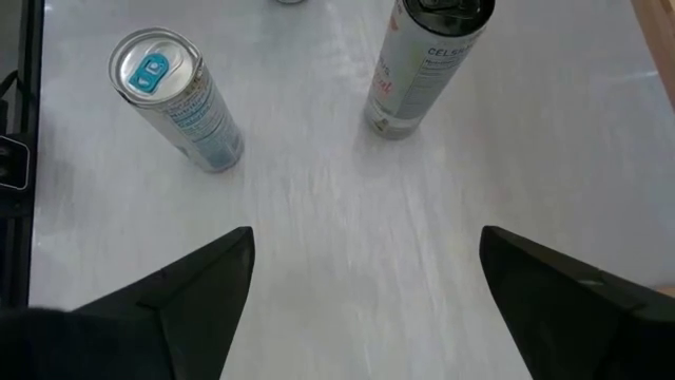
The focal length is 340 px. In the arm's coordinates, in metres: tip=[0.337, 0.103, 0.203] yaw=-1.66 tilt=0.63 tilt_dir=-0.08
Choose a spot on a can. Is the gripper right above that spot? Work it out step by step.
Can: pixel (160, 77)
Where the gripper would land: (349, 273)
Error right in the picture ≈ -0.116 m
Error up in the picture ≈ 0.106 m
Picture right, in the arm's axes = (cos(yaw), sin(yaw)) = (cos(-1.66), sin(-1.66)) = (-0.089, -0.996)
Picture up, in the arm's axes = (-sin(yaw), cos(yaw)) = (0.996, -0.089)
Move = error right × picture right + error up × picture up = -0.116 × (-0.089, -0.996) + 0.106 × (0.996, -0.089) = (0.116, 0.106) m
Target = tip + move = (0.337, 0.103) + (0.116, 0.106) = (0.453, 0.209) m
Length of the move = √(0.116² + 0.106²) = 0.157 m
Lined up (within 0.02 m)? 0.157 ≥ 0.02, so no
